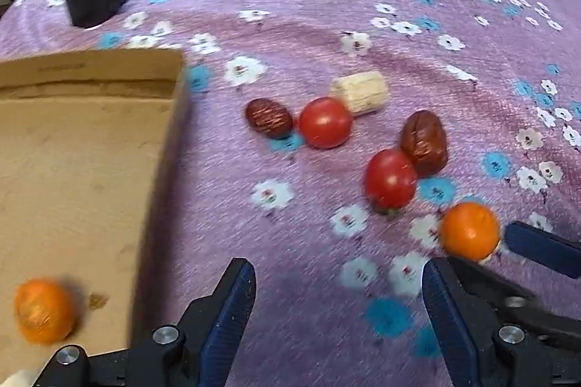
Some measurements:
[INFO] the dark red tomato near 325,121 span across: 31 mm
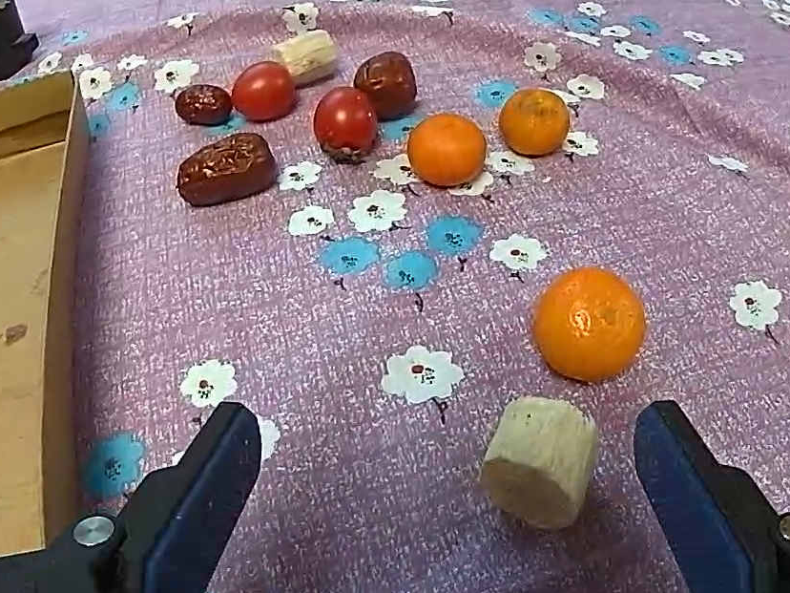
[INFO] the orange near 589,317 span across: 36 mm
